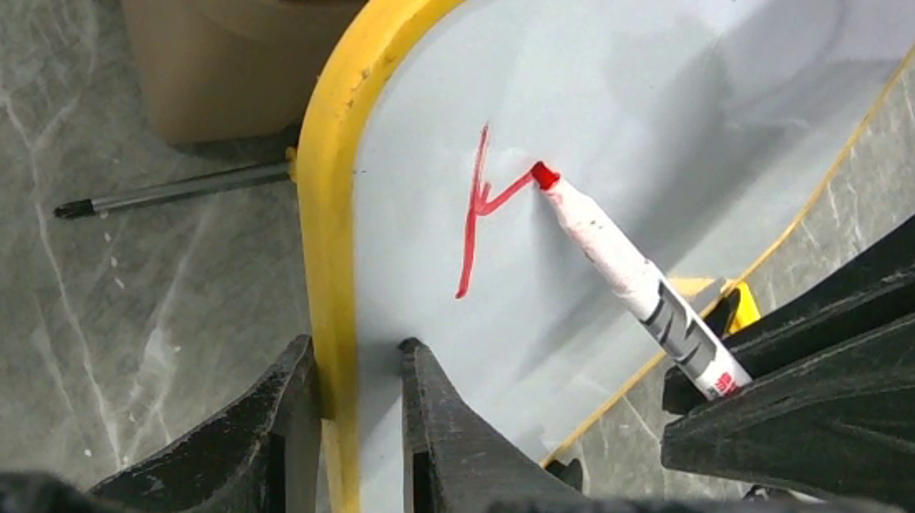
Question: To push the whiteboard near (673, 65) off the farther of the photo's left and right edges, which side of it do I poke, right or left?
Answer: Right.

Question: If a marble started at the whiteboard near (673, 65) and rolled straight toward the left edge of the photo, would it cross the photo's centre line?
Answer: Yes.

